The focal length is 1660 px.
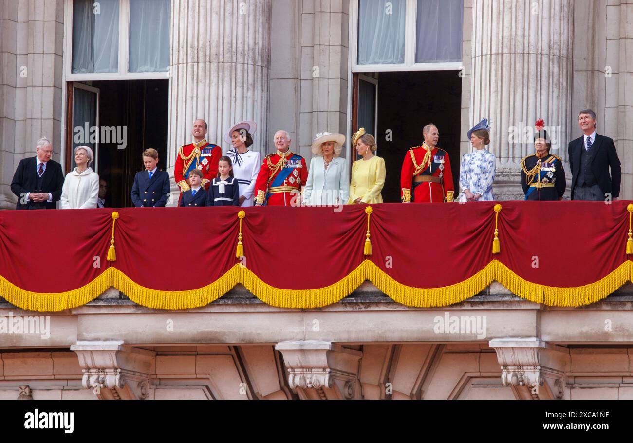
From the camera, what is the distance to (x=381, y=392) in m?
27.8

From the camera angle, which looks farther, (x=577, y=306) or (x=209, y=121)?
(x=209, y=121)

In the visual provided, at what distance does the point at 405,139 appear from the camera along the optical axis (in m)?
38.7

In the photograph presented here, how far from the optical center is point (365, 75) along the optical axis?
32.0 metres

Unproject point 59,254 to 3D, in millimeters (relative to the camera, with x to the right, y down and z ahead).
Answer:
(-4252, 547, 27344)

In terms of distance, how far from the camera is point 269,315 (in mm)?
26438

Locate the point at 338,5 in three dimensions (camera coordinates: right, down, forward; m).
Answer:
(0.42, -4.14, 31.72)

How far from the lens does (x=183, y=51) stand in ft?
98.8

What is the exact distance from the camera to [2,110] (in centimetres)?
3284

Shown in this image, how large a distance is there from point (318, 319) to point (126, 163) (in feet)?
33.6

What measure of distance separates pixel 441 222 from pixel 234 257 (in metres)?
3.41

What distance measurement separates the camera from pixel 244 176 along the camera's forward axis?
1117 inches

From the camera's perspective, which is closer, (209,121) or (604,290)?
(604,290)

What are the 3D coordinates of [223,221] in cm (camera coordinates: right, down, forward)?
(-150, 1, 2672)

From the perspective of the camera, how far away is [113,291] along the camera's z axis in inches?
1066

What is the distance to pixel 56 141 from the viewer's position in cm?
3300

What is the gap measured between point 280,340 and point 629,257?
564cm

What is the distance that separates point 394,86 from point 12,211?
13.1m

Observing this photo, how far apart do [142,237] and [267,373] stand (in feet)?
10.5

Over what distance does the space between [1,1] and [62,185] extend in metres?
5.75

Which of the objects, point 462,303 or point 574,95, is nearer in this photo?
point 462,303
